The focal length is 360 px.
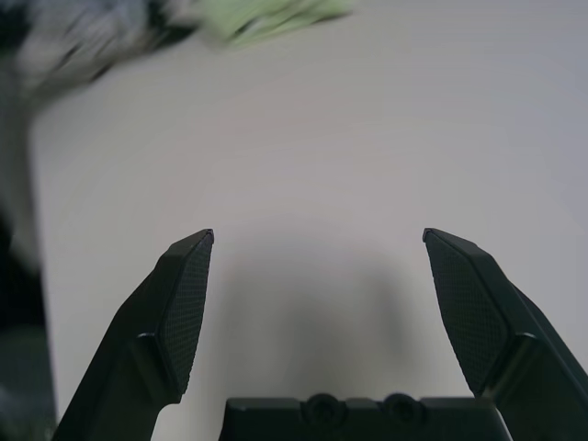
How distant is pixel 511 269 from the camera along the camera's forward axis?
0.18 meters

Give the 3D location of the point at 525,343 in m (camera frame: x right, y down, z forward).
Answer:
(0.050, 0.026, 0.075)

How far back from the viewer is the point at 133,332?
77 mm

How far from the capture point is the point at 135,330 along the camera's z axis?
0.256 ft

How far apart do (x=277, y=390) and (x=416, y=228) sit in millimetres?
112

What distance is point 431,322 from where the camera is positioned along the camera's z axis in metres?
0.18

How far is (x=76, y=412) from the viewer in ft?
0.21

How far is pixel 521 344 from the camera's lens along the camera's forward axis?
76mm

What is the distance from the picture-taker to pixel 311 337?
0.18 metres

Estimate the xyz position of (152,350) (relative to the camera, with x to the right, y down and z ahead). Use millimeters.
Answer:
(-30, 29, 79)

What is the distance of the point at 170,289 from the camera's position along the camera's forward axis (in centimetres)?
8.9

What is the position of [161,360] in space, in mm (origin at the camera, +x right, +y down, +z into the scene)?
(-29, 32, 81)

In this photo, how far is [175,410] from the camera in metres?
0.17
